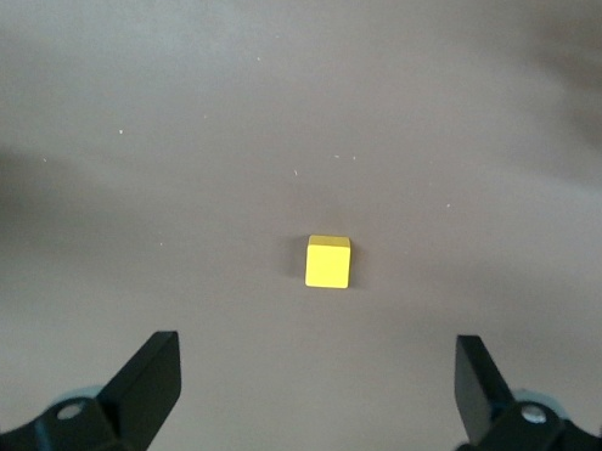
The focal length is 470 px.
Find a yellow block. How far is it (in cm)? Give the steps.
Position in the image: (327, 252)
Endpoints: (326, 287), (329, 236)
Span in the image = √((329 - 326)² + (287 - 236)²) = 51 px
True span ≈ 6.0 cm
Distance from the camera = focal length × true span / span in the image = 470 × 6.0 / 51 = 55.3 cm
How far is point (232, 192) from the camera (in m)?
0.582
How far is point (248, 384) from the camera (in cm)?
61.6
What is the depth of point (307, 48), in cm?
55.8
